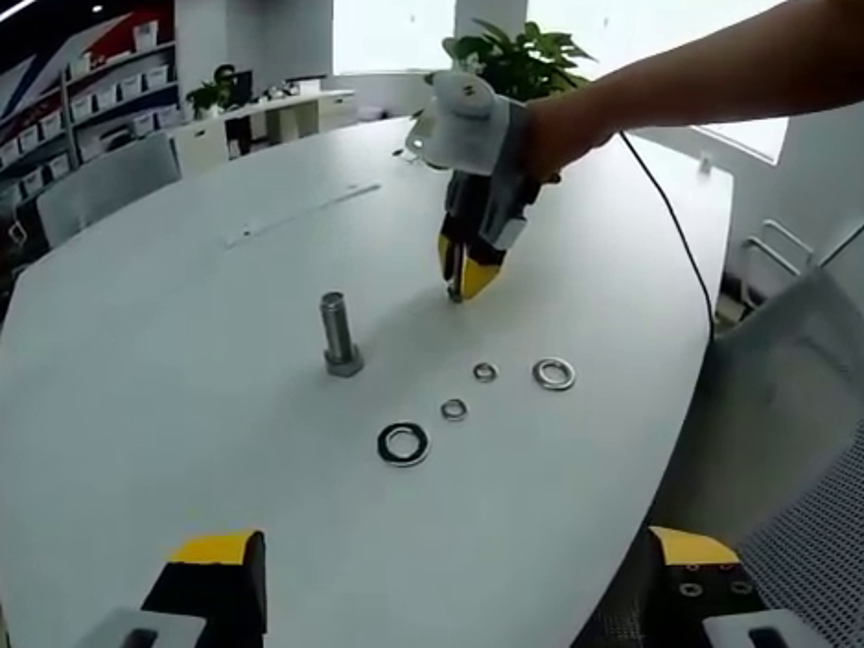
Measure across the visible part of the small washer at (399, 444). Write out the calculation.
Physical size ≈ 3.3 cm
Edge pixels: (378, 444), (428, 444)
Size in pixels = 428 - 378 = 50 px
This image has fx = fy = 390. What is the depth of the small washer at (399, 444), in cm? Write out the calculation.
Distance from the camera = focal length × physical size / size in pixels = 390 × 3.3 / 50 = 25.7 cm
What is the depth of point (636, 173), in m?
0.883
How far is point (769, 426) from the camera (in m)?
0.228
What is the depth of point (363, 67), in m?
2.798
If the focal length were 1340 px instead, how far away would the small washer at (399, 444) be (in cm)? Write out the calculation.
Distance from the camera = focal length × physical size / size in pixels = 1340 × 3.3 / 50 = 88.4 cm
